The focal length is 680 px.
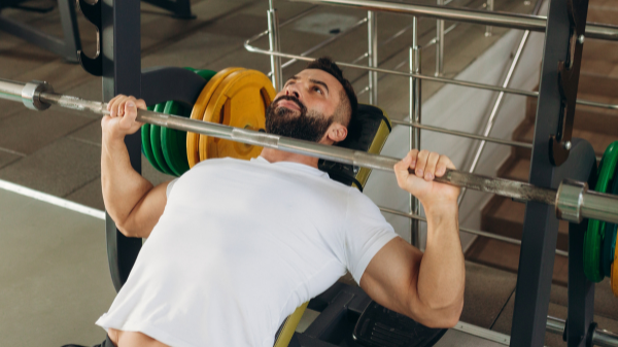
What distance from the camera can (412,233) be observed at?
261 cm

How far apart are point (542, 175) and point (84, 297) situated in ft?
5.15

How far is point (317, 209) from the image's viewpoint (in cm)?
144

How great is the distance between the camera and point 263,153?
5.50 feet

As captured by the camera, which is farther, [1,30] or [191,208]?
[1,30]

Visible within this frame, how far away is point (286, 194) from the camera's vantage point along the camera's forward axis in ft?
4.78

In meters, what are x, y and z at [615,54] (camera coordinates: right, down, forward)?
(1.95, -0.76, 4.31)

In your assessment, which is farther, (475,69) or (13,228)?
(475,69)

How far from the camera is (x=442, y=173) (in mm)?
1194

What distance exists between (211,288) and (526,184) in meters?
0.63

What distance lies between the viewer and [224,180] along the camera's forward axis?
1.50m

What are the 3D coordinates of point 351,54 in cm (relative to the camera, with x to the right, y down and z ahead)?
(25, -69, 395)

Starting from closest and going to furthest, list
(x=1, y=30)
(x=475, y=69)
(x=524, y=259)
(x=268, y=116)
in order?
(x=524, y=259) → (x=268, y=116) → (x=475, y=69) → (x=1, y=30)

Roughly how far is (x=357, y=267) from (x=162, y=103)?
0.96 meters

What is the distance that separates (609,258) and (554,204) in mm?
409

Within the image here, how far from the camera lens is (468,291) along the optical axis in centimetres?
235

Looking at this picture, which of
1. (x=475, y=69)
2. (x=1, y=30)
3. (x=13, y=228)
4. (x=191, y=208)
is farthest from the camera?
(x=1, y=30)

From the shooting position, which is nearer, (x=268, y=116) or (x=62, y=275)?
(x=268, y=116)

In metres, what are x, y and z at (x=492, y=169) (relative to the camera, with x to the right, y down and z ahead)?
(1.16, -0.03, 4.26)

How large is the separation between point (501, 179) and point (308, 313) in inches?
46.2

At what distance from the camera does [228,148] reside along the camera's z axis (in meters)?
2.01

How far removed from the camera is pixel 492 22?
64.8 inches

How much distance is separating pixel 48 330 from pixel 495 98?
289cm
